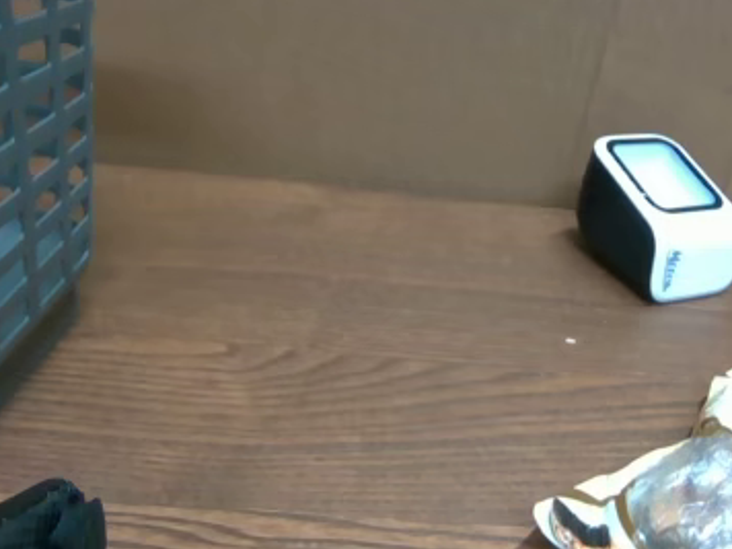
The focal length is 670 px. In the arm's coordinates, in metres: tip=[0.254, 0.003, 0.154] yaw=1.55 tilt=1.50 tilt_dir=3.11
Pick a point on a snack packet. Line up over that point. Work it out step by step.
Snack packet: pixel (659, 527)
Going straight down, the gripper lands: below the image
Gap right in the image ≈ 0.124 m
Gap up in the image ≈ 0.129 m
Image right, in the arm's axes = (cos(yaw), sin(yaw)) = (cos(1.55), sin(1.55)) = (0.021, 1.000)
Image up, in the arm's axes = (-sin(yaw), cos(yaw)) = (-1.000, 0.021)
Move = gap right × image right + gap up × image up = 0.124 × (0.021, 1.000) + 0.129 × (-1.000, 0.021) = (-0.126, 0.127) m
New position = tip + move = (0.254, 0.003) + (-0.126, 0.127) = (0.128, 0.130) m
Distance to move = √((-0.126)² + 0.127²) = 0.179 m
Lined up before moving (within 0.02 m)? 0.179 ≥ 0.02, so no
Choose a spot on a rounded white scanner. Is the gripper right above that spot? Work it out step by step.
Rounded white scanner: pixel (659, 218)
Going straight down, the gripper lands: below the image
Gap right in the image ≈ 0.188 m
Gap up in the image ≈ 0.367 m
Image right, in the arm's axes = (cos(yaw), sin(yaw)) = (cos(1.55), sin(1.55)) = (0.021, 1.000)
Image up, in the arm's axes = (-sin(yaw), cos(yaw)) = (-1.000, 0.021)
Move = gap right × image right + gap up × image up = 0.188 × (0.021, 1.000) + 0.367 × (-1.000, 0.021) = (-0.363, 0.196) m
New position = tip + move = (0.254, 0.003) + (-0.363, 0.196) = (-0.109, 0.199) m
Distance to move = √((-0.363)² + 0.196²) = 0.413 m
Lined up (within 0.02 m)? 0.413 ≥ 0.02, so no
